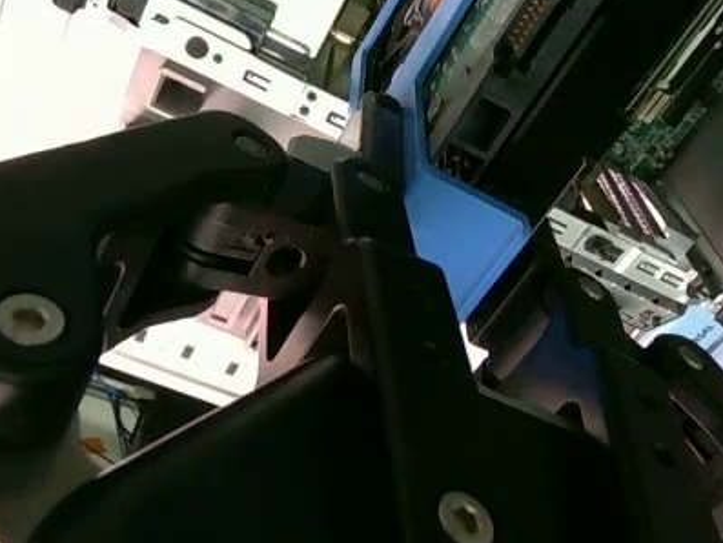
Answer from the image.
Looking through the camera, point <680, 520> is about 3.1 in away.
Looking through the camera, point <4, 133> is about 19.6 in away.
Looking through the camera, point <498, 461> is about 3.0 in away.
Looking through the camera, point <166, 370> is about 24.6 in away.
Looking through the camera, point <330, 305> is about 3.9 in away.
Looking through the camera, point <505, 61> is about 5.1 in away.
